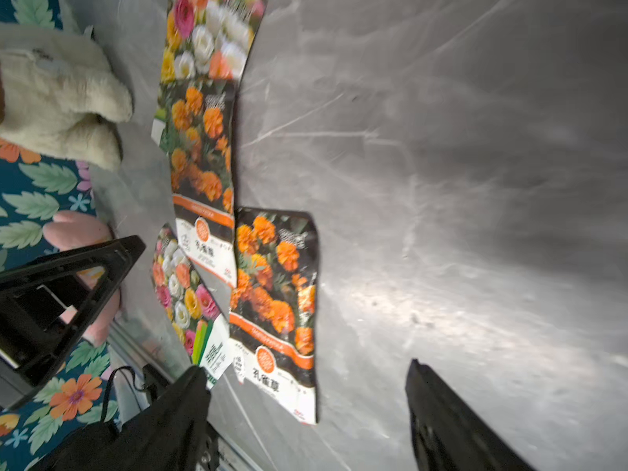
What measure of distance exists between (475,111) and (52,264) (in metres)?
0.261

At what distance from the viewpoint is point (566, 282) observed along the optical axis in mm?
124

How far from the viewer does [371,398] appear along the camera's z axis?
194mm

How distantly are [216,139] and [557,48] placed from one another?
21.3cm

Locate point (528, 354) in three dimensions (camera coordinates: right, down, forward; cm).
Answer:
(10.4, 5.4, 13.7)

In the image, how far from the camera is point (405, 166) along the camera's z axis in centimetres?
15.1

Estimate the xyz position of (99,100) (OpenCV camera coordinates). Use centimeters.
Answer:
(-25.3, -14.8, 29.0)

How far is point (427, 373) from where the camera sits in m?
0.088

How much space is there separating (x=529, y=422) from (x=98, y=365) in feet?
2.481

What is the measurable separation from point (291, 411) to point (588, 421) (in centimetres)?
19.8

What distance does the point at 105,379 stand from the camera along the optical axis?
0.585 metres

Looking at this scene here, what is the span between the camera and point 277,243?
0.697 feet

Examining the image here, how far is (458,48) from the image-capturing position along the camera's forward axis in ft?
0.419

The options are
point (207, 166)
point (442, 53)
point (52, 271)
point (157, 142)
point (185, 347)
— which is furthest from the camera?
point (185, 347)

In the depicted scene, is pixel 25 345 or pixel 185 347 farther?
pixel 185 347

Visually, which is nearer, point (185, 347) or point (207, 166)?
point (207, 166)

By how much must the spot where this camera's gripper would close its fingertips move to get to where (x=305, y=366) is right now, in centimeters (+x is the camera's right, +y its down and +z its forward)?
(-0.6, 5.1, 12.4)

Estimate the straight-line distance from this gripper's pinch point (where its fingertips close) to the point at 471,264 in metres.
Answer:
0.101

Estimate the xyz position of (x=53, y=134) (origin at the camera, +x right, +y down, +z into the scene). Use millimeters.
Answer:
(-312, -113, 292)

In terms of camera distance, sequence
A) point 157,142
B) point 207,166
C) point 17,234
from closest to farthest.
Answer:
1. point 207,166
2. point 157,142
3. point 17,234

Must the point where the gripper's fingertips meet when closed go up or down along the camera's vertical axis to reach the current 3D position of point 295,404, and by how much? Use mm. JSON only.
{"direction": "down", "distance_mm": 91}

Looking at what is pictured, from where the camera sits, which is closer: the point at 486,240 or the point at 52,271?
the point at 486,240

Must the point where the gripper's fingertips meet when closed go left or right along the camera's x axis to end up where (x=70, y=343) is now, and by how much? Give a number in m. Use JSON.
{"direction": "left", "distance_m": 0.157}

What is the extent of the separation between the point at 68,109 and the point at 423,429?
1.371 feet

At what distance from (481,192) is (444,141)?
0.096 ft

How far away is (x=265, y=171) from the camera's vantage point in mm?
209

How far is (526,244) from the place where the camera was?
5.08 inches
